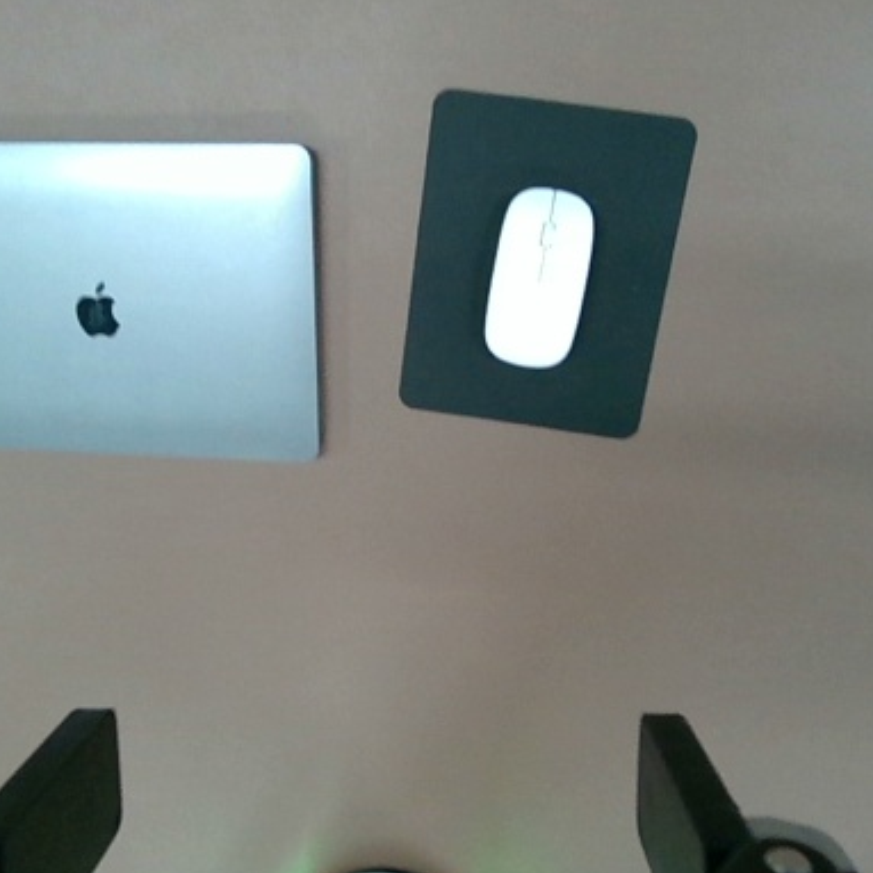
In the real world, how wide is the mouse located at (539,276)? [meters]

0.059

Before I go further, how long is the mouse located at (539,276)? [meters]

0.112

What distance separates the mouse located at (539,276) from the camera? [meters]

0.555

